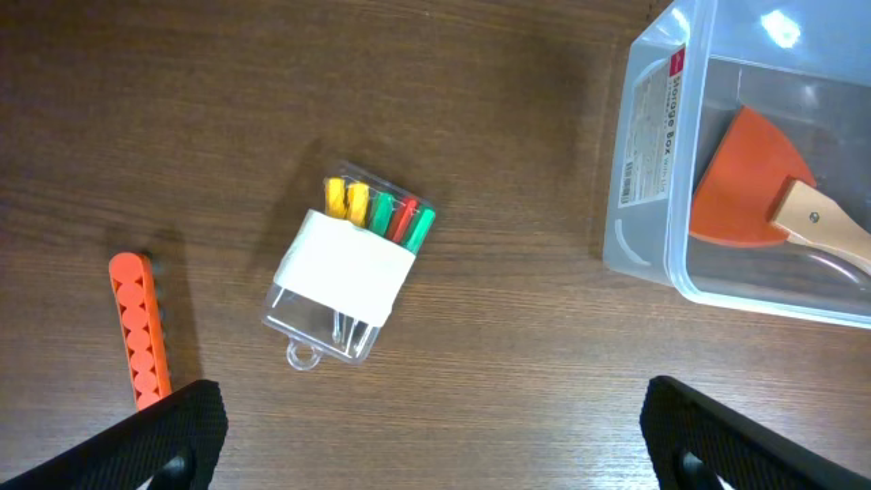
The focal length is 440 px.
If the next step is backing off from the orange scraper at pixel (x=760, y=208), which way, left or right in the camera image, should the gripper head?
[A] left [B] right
[A]

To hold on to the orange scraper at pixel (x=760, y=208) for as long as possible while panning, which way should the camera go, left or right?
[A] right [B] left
[A]

